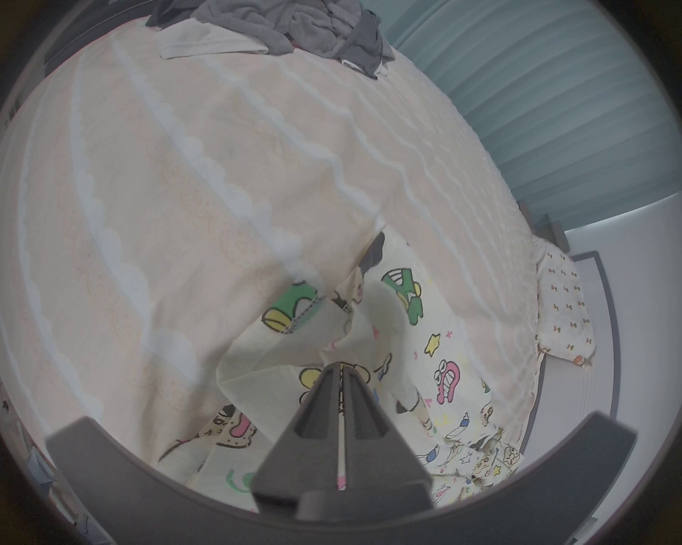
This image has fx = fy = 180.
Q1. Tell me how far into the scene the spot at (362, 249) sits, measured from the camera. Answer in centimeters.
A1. Looks like 13.7 centimeters.

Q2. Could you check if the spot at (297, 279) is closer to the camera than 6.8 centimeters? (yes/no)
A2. No.

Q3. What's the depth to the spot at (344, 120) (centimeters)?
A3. Looks like 16.5 centimeters.

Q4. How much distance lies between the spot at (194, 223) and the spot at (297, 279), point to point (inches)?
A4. That's roughly 2.7 inches.

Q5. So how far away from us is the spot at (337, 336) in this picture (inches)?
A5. Depth: 4.3 inches.

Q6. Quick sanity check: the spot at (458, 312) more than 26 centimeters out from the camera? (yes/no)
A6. No.

